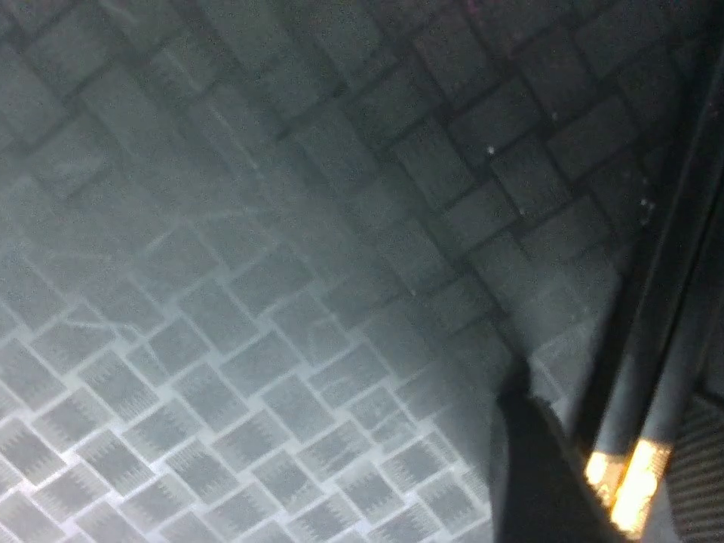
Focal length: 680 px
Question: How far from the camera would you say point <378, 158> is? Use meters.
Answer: 0.102 m.

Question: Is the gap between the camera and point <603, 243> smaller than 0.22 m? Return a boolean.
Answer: True

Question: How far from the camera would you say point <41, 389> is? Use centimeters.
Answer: 11.3 cm.

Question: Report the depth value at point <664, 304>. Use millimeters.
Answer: 114 mm.

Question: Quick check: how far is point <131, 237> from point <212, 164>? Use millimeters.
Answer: 17 mm.

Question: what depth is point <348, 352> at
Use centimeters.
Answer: 11.5 cm.

